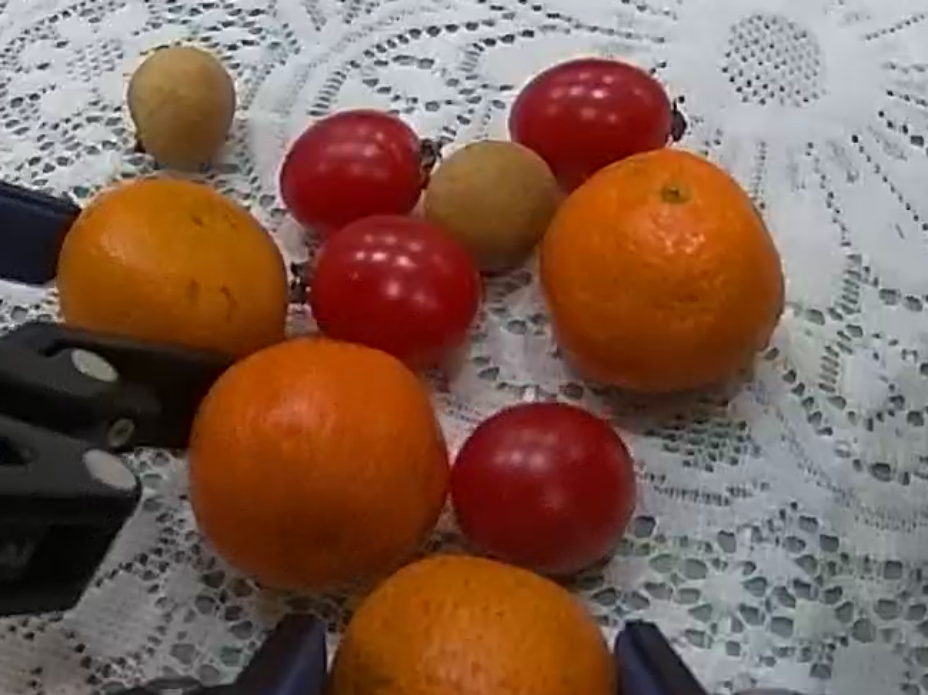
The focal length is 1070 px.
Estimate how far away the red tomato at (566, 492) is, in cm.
18.1
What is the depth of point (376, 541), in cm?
16.7
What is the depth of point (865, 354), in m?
0.213
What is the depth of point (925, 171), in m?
0.239
